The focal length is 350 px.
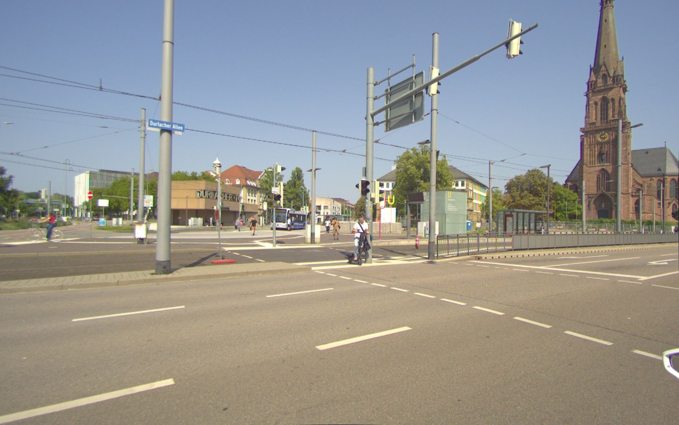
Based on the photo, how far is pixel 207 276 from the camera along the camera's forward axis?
8832mm

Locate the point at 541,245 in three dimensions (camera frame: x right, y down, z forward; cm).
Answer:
(1103, 163, 1928)

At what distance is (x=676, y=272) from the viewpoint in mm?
10151

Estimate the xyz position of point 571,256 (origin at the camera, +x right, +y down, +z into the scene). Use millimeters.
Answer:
(10234, 1764, 15555)

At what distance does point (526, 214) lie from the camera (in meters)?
38.5

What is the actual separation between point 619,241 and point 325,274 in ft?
86.5

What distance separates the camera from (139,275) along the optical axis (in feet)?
27.2

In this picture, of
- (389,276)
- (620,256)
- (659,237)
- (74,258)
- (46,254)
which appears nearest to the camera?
(389,276)

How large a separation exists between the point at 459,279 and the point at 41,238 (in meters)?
24.7

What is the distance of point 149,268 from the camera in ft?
31.8

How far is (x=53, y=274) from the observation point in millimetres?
8359

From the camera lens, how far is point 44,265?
1074 centimetres

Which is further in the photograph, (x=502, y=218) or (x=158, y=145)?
(x=502, y=218)

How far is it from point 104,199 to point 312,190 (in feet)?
107

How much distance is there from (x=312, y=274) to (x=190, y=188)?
56.7m

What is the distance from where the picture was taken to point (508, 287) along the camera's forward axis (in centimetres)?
736

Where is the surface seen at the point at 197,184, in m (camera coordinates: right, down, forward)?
(-24.61, -4.99, 59.41)

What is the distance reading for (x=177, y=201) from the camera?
6009 centimetres

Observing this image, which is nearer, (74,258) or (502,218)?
(74,258)

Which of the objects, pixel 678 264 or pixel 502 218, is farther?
pixel 502 218

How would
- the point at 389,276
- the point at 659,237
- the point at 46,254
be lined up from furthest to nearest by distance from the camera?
the point at 659,237 → the point at 46,254 → the point at 389,276

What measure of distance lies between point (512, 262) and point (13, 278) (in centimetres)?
1423

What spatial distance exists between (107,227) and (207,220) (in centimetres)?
2580
